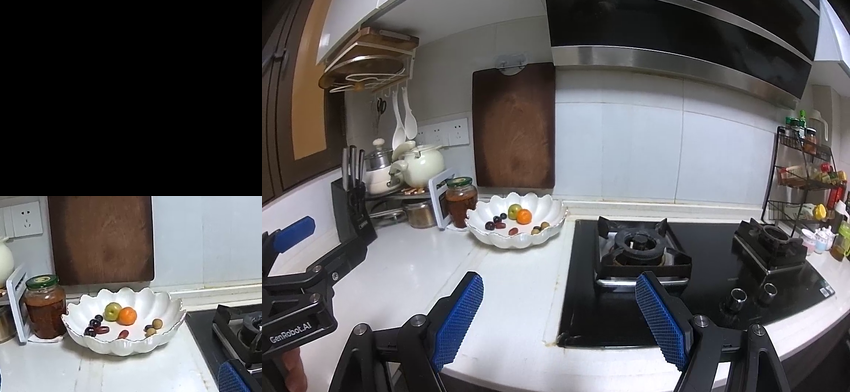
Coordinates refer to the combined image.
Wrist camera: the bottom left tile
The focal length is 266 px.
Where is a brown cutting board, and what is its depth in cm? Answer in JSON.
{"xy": [99, 210], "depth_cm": 65.8}
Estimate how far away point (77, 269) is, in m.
0.709
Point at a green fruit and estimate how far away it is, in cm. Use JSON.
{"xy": [111, 311], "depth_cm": 67.5}
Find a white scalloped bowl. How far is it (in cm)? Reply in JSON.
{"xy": [160, 303], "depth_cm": 68.7}
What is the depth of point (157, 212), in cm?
68.3
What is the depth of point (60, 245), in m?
0.691
